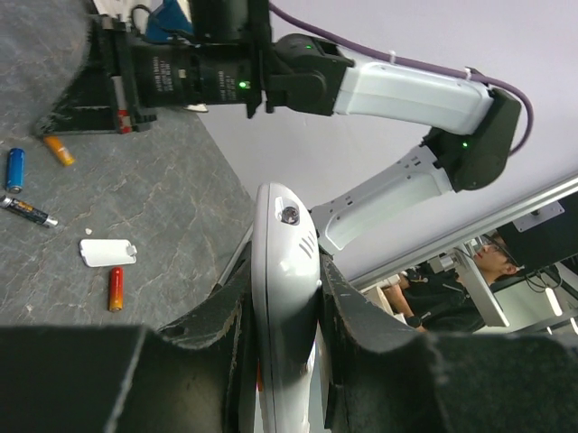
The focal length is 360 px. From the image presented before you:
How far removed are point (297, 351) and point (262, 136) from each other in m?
0.731

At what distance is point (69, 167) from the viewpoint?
356 mm

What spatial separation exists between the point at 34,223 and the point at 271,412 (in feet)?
0.939

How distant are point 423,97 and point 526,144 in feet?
1.733

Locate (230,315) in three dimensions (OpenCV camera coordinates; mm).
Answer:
(-16, 24, 86)

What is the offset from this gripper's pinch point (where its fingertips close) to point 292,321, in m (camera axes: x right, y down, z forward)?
(0.002, 0.008, -0.055)

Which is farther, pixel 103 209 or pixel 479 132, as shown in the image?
pixel 479 132

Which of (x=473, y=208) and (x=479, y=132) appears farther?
(x=473, y=208)

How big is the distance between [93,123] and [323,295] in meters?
0.324

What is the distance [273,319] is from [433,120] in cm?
37.1

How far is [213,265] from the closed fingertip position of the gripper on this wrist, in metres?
0.388

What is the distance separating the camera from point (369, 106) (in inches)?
14.64

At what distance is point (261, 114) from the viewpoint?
776 mm

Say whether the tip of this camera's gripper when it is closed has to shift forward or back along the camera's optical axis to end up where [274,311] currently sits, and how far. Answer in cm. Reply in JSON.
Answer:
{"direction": "back", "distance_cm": 5.8}

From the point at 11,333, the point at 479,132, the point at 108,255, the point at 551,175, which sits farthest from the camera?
the point at 551,175

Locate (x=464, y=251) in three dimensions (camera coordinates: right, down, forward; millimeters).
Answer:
(495, 99, 1026)

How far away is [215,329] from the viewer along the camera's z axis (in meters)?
0.077

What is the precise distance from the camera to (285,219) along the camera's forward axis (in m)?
0.100

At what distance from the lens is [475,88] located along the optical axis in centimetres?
38.4

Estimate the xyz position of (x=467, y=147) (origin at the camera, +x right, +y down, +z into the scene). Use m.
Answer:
(0.205, -0.083, 0.418)

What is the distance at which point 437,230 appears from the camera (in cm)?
84.3

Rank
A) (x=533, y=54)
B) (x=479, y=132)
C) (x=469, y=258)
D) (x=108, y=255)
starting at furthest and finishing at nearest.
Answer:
(x=469, y=258) → (x=533, y=54) → (x=479, y=132) → (x=108, y=255)

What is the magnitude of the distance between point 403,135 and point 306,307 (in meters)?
0.741

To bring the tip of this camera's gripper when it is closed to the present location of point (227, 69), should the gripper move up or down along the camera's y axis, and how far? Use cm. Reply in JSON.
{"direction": "up", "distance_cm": 15.6}

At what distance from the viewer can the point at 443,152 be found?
44.6 cm

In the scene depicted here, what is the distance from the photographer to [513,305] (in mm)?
4215

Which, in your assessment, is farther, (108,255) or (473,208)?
(473,208)
